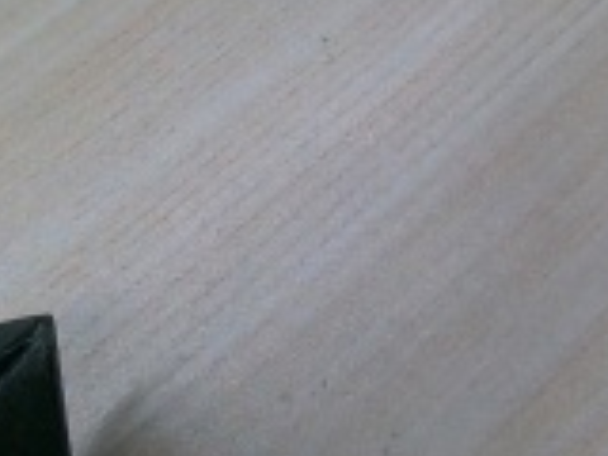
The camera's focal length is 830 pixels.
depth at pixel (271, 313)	11 cm
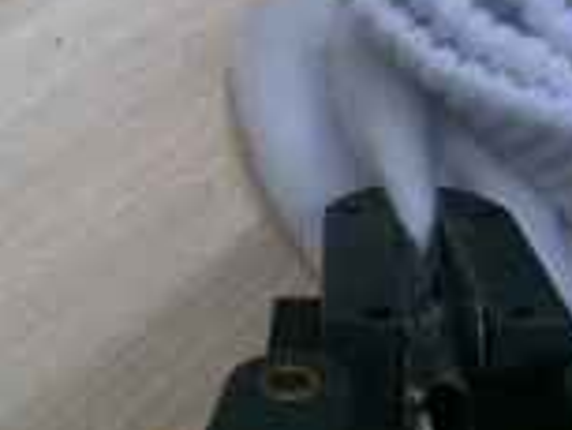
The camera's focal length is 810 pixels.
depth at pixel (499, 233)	8 cm
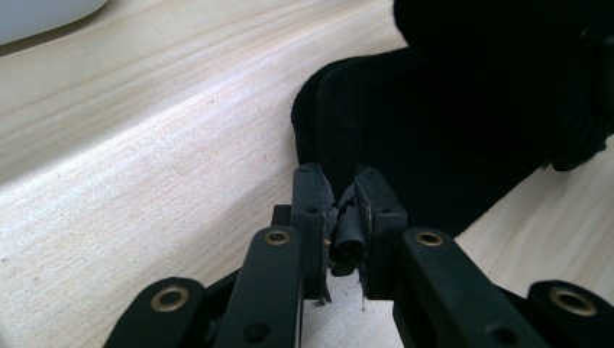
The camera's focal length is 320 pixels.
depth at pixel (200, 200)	11 cm
